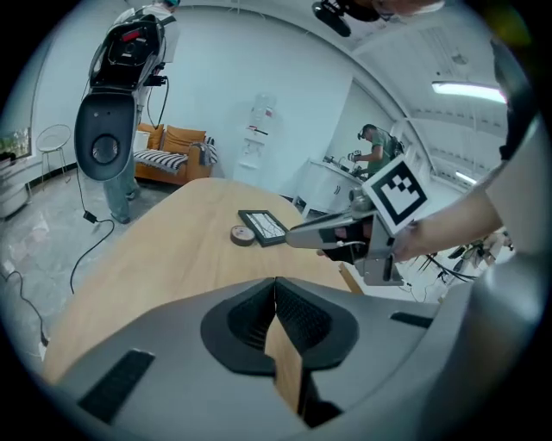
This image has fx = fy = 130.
<question>What's the distance from my viewpoint to the point at (160, 193)? (in meters) Answer in a sentence.</question>
<answer>That's 1.09 m.</answer>
<question>How much distance separates the camera from the point at (258, 159)? (in meters) Answer in a sentence.</question>
<answer>That's 1.44 m.</answer>
<question>Which is closest to the camera between the point at (193, 161) and the point at (326, 179)? Tell me briefly.</question>
<answer>The point at (193, 161).</answer>
<question>Kindly provide the distance between the point at (192, 163) and the point at (326, 179). (in meters) Tell me briefly.</question>
<answer>1.50 m</answer>
<question>So how far away from us is the point at (285, 134) in this picture? (in meters) Tell me briefly.</question>
<answer>About 1.61 m from the camera.</answer>
<question>Which of the point at (358, 123) or the point at (192, 163) is the shorter distance from the camera? Tell me briefly.</question>
<answer>Going with the point at (192, 163).</answer>
<question>Measure the straight-line distance from the point at (358, 123) to the point at (193, 161). (in meters) Answer in a sentence.</question>
<answer>I'd say 2.63 m.</answer>
<question>What is the distance between the point at (160, 193) and the point at (258, 159), measured point to point? (in meters) Tell me briefly.</question>
<answer>Straight line: 1.14 m.</answer>
